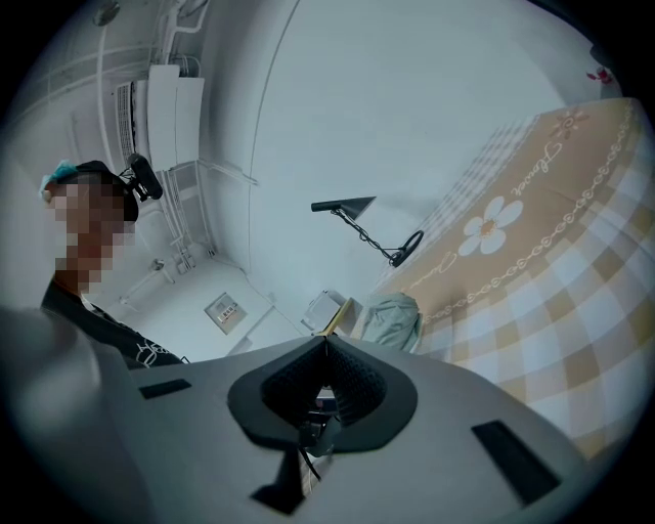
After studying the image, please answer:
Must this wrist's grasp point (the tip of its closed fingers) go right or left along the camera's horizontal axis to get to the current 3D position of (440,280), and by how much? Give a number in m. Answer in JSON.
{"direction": "right", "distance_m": 0.274}

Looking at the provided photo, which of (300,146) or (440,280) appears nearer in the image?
(440,280)

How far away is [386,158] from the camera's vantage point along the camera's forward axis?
712 mm

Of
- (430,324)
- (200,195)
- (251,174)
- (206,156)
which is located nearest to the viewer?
(430,324)

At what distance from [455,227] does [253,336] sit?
2558 millimetres

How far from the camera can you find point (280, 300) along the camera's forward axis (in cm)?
229.4

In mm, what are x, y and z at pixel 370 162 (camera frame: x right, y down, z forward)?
(244, -550, 765)

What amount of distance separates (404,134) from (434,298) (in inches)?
30.89

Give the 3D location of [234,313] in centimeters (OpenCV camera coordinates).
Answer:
(-143.7, 83.1, 212.8)

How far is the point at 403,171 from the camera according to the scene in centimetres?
70.7

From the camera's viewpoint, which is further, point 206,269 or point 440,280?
point 206,269

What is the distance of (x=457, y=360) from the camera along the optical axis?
153mm

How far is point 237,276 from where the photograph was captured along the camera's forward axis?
2471 millimetres

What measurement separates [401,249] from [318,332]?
1089 millimetres

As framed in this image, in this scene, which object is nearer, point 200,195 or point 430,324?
point 430,324

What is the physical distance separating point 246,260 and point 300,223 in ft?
4.59

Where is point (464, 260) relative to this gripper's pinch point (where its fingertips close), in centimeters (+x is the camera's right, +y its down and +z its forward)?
(30.4, -5.3, 16.6)

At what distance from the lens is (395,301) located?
0.22 meters

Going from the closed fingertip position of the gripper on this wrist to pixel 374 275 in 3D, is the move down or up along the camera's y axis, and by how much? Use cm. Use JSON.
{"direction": "down", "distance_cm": 7.1}

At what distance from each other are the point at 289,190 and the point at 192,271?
2393 millimetres

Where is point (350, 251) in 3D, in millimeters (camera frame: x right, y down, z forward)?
(179, -70, 1185)

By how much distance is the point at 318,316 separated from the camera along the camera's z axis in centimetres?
136.0

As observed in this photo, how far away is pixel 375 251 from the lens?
1.07 m

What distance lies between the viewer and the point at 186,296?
192.8cm

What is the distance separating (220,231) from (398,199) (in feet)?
8.16

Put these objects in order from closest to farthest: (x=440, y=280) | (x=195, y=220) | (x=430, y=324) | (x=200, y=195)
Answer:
(x=430, y=324)
(x=440, y=280)
(x=200, y=195)
(x=195, y=220)

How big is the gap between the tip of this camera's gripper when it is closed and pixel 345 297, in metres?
1.47
